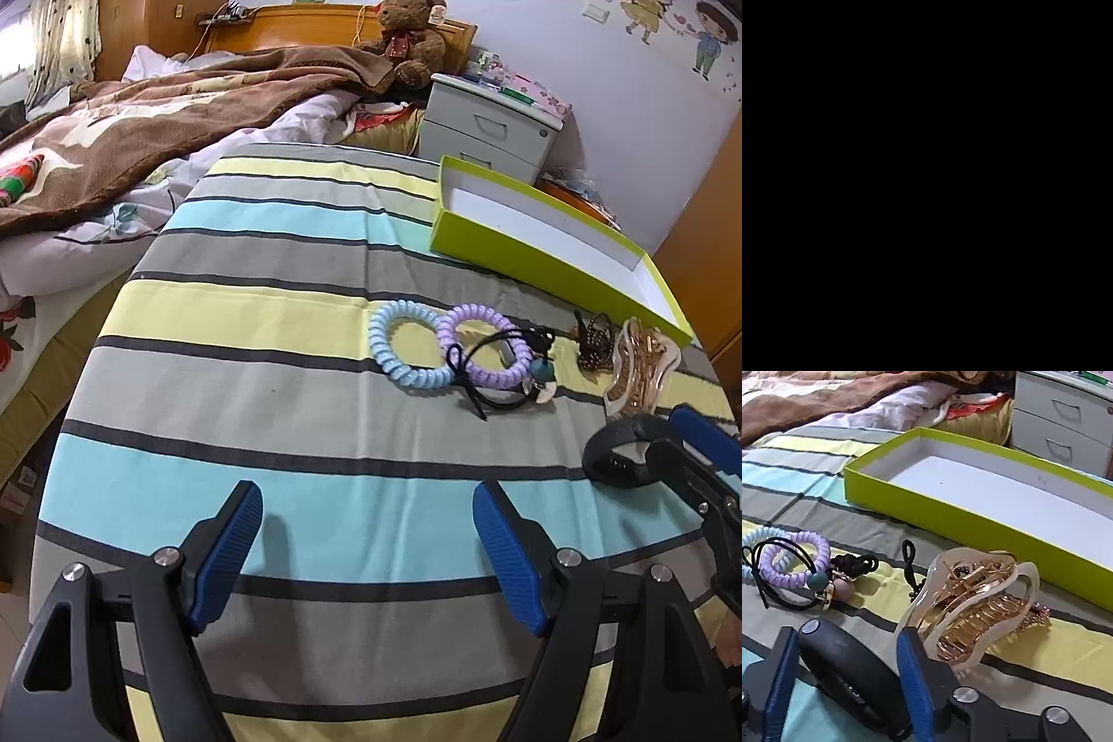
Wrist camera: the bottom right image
Which would the camera see as farther away: the teal bead near (820, 580) or the point at (749, 479)? Tell me briefly.
The point at (749, 479).

Which would the camera see as farther away: the pale grey two-drawer nightstand near (1071, 424) or the point at (968, 501)? Tell me briefly.
The pale grey two-drawer nightstand near (1071, 424).

Which would the camera see as farther away: the point at (879, 475) or the point at (901, 384)? Tell me briefly.
The point at (901, 384).

Which would the camera see as farther away: the point at (791, 478) or the point at (769, 696)? Tell me briefly.
The point at (791, 478).

How far away does the point at (901, 479) sit from the point where this was shot? Tell me briefly.
32.0 centimeters.

Next, the distance between the pale grey two-drawer nightstand near (1071, 424) and the teal bead near (820, 580). Tell me briefly.
99.0 centimeters or so.

